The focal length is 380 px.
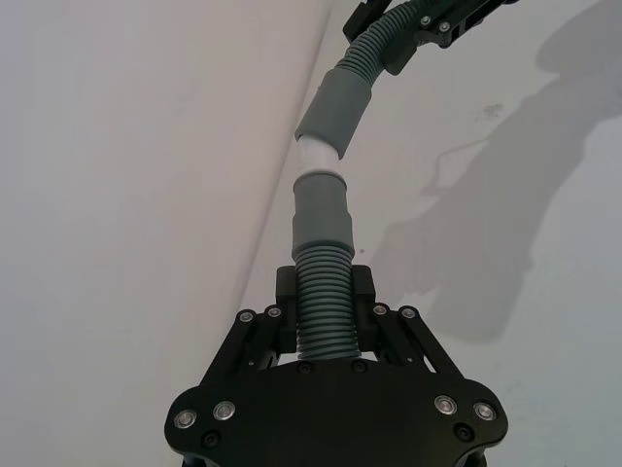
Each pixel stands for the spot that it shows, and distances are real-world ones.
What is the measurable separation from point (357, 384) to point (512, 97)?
338 mm

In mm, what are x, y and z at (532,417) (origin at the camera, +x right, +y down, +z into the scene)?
(123, 101, 210)

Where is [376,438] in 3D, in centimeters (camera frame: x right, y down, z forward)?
(1.4, 4.4, 8.2)

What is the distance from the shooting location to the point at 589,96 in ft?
0.960

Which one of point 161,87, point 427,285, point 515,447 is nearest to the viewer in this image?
point 515,447

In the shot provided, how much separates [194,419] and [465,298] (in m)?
0.227

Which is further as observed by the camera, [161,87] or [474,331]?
[161,87]

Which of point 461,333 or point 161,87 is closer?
point 461,333

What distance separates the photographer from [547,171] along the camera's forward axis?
0.939 ft

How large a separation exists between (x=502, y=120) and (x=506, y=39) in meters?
0.105

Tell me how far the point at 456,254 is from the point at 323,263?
18.5 cm

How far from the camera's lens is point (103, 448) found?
12.69 inches

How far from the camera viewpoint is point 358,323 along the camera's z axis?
13.1 cm

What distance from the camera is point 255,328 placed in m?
0.124

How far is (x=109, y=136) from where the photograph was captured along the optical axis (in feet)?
1.169

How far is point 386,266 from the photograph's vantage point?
1.043ft

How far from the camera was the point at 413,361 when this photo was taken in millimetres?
112

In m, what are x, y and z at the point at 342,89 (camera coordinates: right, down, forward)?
(0.015, -0.068, 0.178)

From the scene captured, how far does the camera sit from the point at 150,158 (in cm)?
38.4

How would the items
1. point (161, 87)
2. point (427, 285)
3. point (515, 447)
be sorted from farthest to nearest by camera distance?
1. point (161, 87)
2. point (427, 285)
3. point (515, 447)

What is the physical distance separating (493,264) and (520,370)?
0.076 metres

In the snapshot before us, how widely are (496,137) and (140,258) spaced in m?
0.339

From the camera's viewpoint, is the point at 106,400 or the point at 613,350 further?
the point at 106,400
